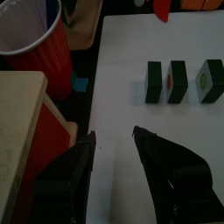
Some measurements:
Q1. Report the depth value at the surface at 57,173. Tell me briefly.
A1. Measured from the camera, the surface at 57,173 is 0.075 m away.

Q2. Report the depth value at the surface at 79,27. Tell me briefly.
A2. Measured from the camera, the surface at 79,27 is 0.302 m away.

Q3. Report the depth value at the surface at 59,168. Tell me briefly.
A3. Measured from the camera, the surface at 59,168 is 0.080 m away.

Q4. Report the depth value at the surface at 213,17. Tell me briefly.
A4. Measured from the camera, the surface at 213,17 is 0.263 m away.

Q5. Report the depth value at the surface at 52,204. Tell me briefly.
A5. Measured from the camera, the surface at 52,204 is 0.069 m away.

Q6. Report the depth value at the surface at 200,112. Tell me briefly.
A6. Measured from the camera, the surface at 200,112 is 0.201 m away.

